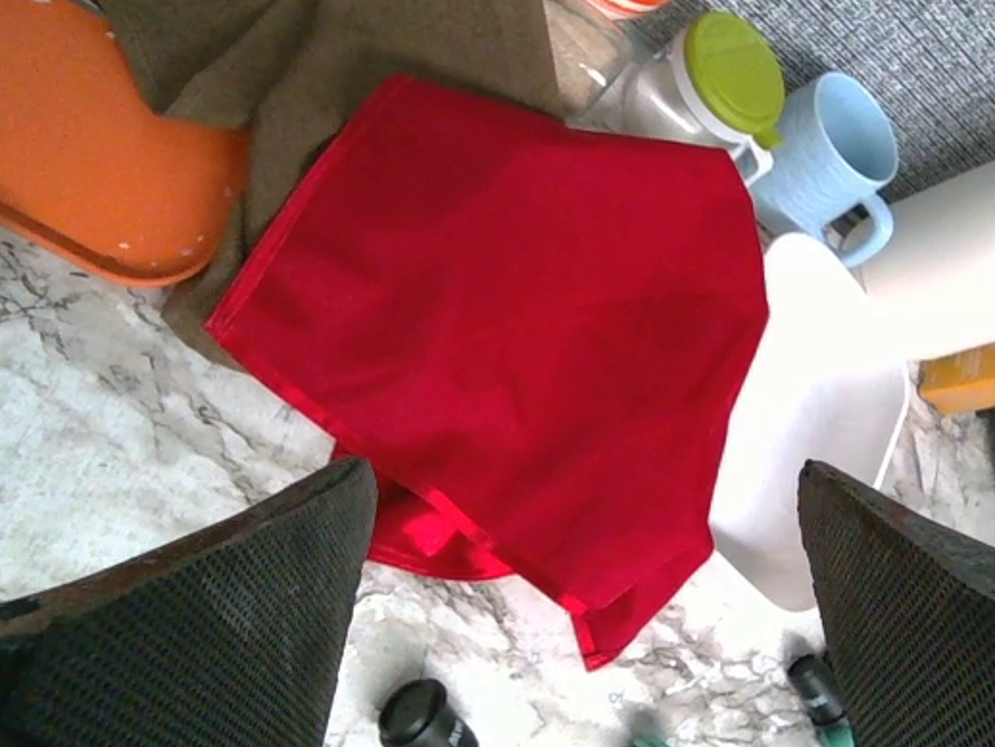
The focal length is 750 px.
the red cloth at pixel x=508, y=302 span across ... 10.0 inches
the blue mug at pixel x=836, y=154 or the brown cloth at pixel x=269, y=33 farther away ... the blue mug
